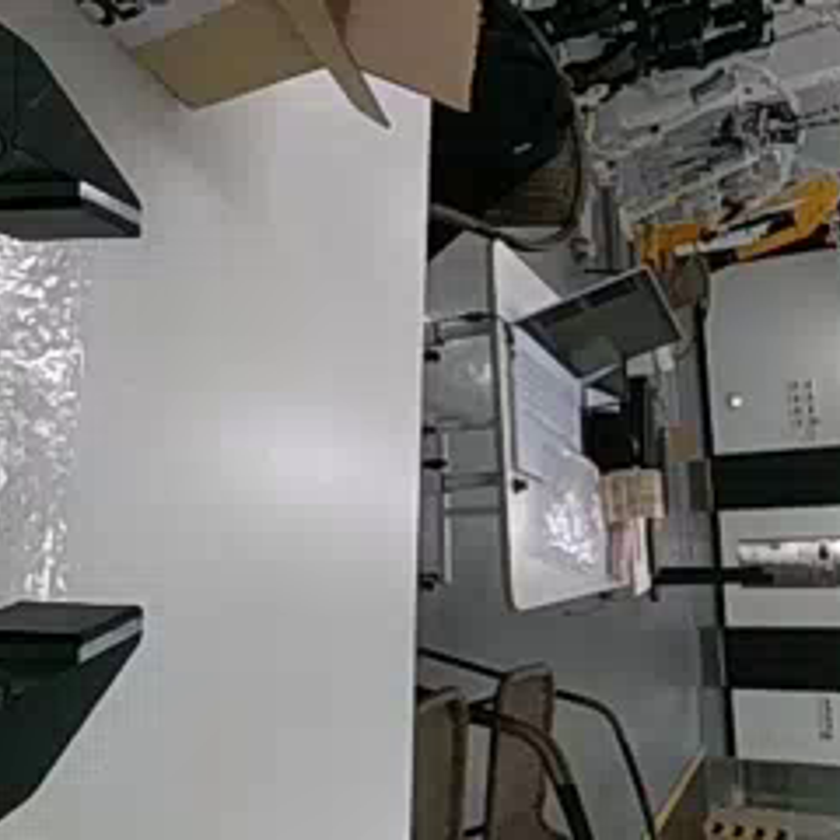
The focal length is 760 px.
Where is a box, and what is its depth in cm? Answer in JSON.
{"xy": [225, 47], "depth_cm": 36.1}
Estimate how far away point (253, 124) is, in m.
0.488
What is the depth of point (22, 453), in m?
0.318
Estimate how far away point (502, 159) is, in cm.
142.7
